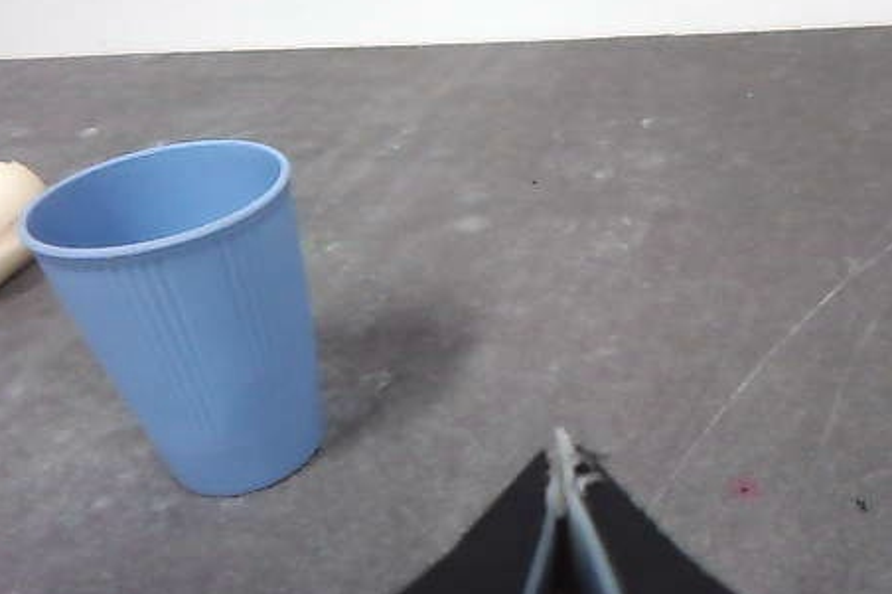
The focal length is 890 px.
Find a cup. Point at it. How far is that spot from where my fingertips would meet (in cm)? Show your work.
Where the fingertips would meet: pixel (563, 472), depth ≈ 13.4 cm
Cup: pixel (164, 245), depth ≈ 25.4 cm
Ahead = object depth − fingertip depth = 25.4 − 13.4 = 12.0 cm
Right of the fingertips ≈ -11.3 cm
Down from the fingertips ≈ -4.2 cm
Straight-line distance = √(ahead² + right² + down²) = √(12.0² + (-11.3)² + (-4.2)²) = 17.0 cm
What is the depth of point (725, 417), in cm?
32.6
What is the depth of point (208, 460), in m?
0.30
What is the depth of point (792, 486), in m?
0.29
